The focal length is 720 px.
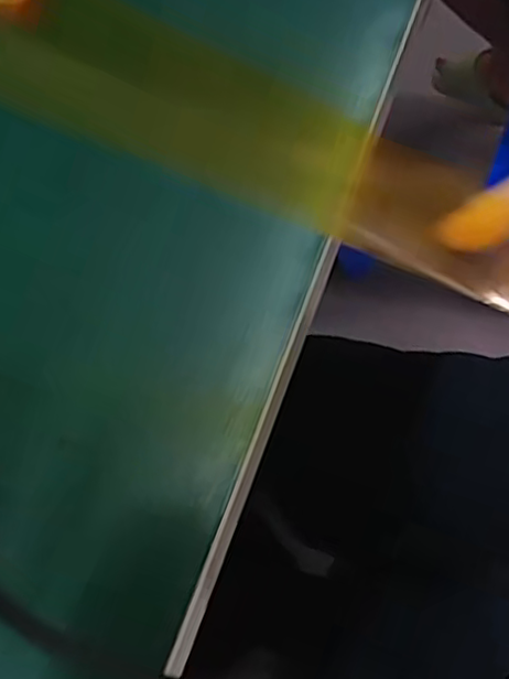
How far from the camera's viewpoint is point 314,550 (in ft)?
1.340

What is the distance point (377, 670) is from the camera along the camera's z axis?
376 mm

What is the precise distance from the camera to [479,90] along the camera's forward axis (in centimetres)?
102.7

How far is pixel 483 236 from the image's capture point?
220 mm

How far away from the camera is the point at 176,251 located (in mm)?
392

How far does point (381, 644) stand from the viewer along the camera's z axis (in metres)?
0.380
